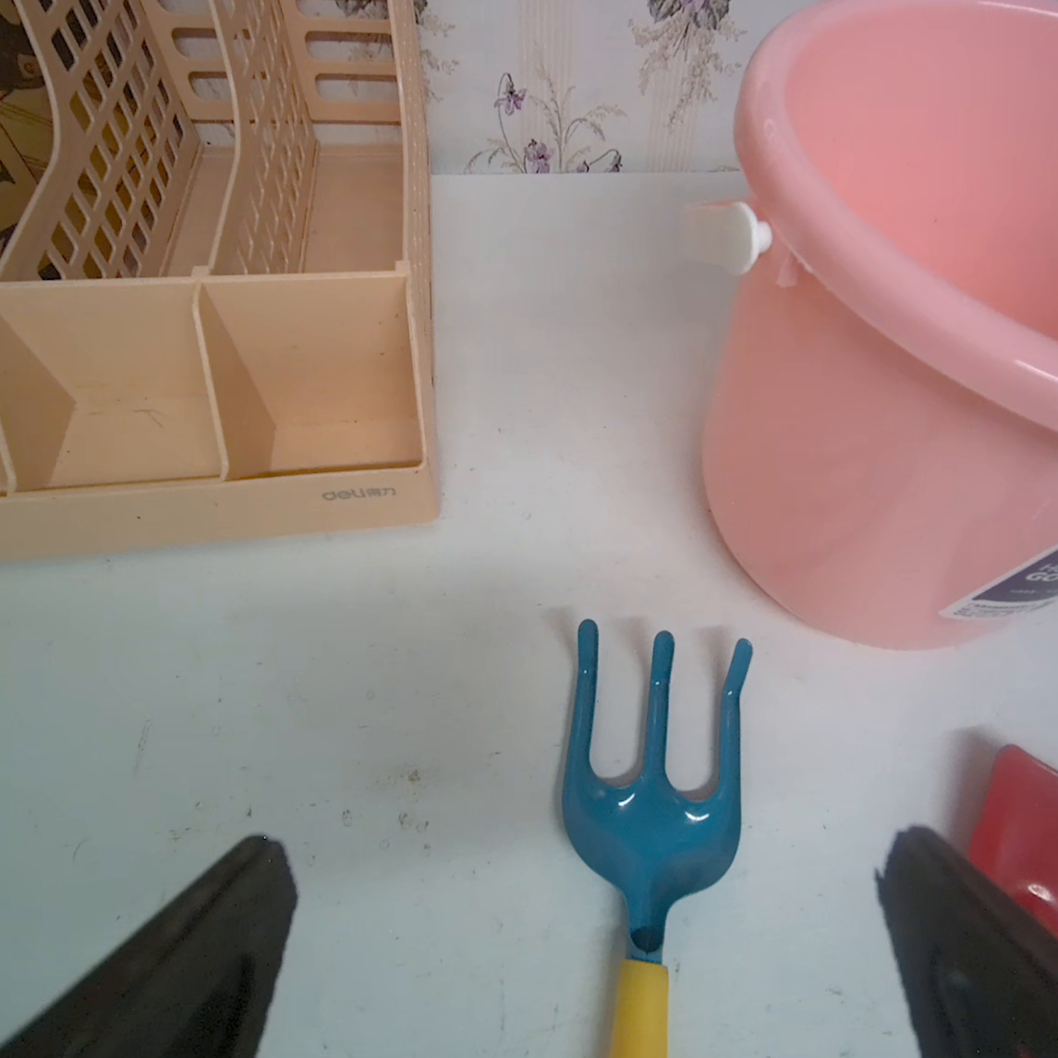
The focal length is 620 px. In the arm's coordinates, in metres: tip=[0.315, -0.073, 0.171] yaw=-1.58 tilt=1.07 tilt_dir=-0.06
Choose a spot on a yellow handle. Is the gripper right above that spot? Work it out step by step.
Yellow handle: pixel (642, 990)
Going straight down, the gripper lands at: (555, 918)
Error right in the picture ≈ 0.029 m
Error up in the picture ≈ -0.020 m
Picture right, in the arm's axes = (cos(yaw), sin(yaw)) = (cos(-1.58), sin(-1.58)) = (-0.009, -1.000)
Picture up, in the arm's axes = (-sin(yaw), cos(yaw)) = (1.000, -0.009)
Move = error right × picture right + error up × picture up = 0.029 × (-0.009, -1.000) + (-0.020) × (1.000, -0.009) = (-0.020, -0.029) m
Goal = tip + move = (0.315, -0.073) + (-0.020, -0.029) = (0.295, -0.102) m
Distance to move = √((-0.020)² + (-0.029)²) = 0.035 m
Lined up (within 0.02 m)? 0.035 ≥ 0.02, so no
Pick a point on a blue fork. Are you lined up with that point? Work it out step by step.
Blue fork: pixel (654, 840)
Going straight down, the gripper lands at: (555, 918)
Error right in the picture ≈ 0.037 m
Error up in the picture ≈ 0.023 m
Picture right, in the arm's axes = (cos(yaw), sin(yaw)) = (cos(-1.58), sin(-1.58)) = (-0.009, -1.000)
Picture up, in the arm's axes = (-sin(yaw), cos(yaw)) = (1.000, -0.009)
Move = error right × picture right + error up × picture up = 0.037 × (-0.009, -1.000) + 0.023 × (1.000, -0.009) = (0.023, -0.037) m
Goal = tip + move = (0.315, -0.073) + (0.023, -0.037) = (0.338, -0.110) m
Distance to move = √(0.023² + (-0.037)²) = 0.044 m
Lined up (within 0.02 m)? 0.044 ≥ 0.02, so no
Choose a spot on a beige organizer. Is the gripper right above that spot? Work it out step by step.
Beige organizer: pixel (174, 385)
Going straight down, the gripper lands at: (555, 918)
Error right in the picture ≈ -0.183 m
Error up in the picture ≈ 0.192 m
Picture right, in the arm's axes = (cos(yaw), sin(yaw)) = (cos(-1.58), sin(-1.58)) = (-0.009, -1.000)
Picture up, in the arm's axes = (-sin(yaw), cos(yaw)) = (1.000, -0.009)
Move = error right × picture right + error up × picture up = -0.183 × (-0.009, -1.000) + 0.192 × (1.000, -0.009) = (0.194, 0.181) m
Goal = tip + move = (0.315, -0.073) + (0.194, 0.181) = (0.509, 0.108) m
Distance to move = √(0.194² + 0.181²) = 0.265 m
Lined up (within 0.02 m)? 0.265 ≥ 0.02, so no
